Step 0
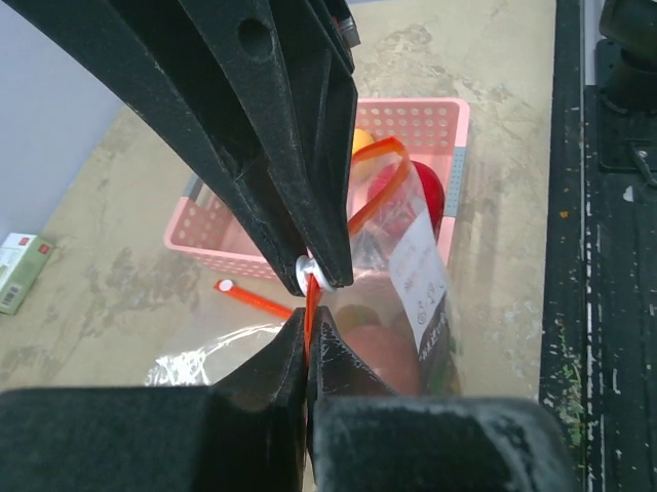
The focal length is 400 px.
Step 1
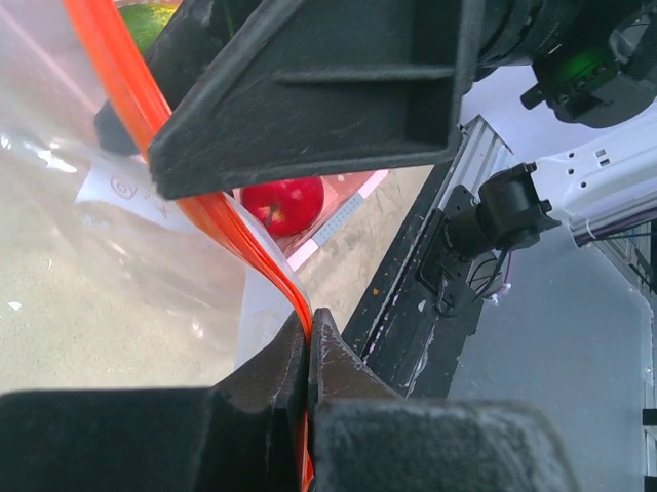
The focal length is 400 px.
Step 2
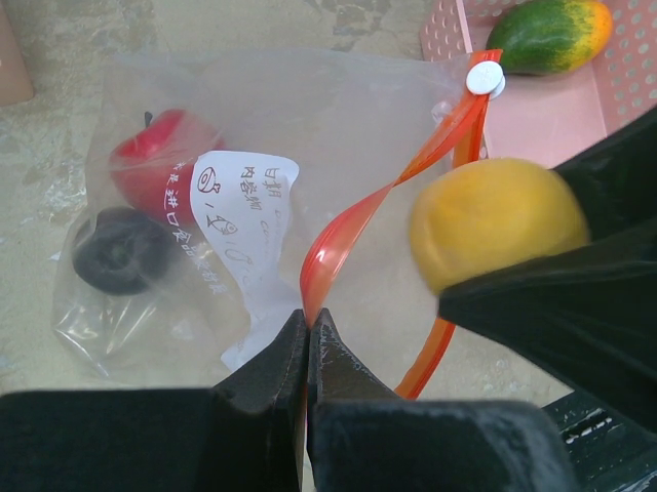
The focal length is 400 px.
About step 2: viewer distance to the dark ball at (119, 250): 25.8 centimetres
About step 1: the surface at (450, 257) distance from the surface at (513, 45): 39.3 centimetres
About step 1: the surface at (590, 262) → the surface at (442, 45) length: 81.4 centimetres
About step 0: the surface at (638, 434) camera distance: 30.8 centimetres
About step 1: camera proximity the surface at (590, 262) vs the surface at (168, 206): the surface at (168, 206)
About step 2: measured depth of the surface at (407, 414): 3.2 centimetres
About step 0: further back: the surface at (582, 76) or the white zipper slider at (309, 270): the surface at (582, 76)
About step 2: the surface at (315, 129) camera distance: 35.0 centimetres
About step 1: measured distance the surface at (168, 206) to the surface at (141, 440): 35.7 centimetres
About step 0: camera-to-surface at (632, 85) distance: 40.8 centimetres
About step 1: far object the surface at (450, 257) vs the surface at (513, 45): the surface at (450, 257)
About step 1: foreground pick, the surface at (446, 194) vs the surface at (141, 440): the surface at (141, 440)
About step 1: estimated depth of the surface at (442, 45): 10.5 centimetres
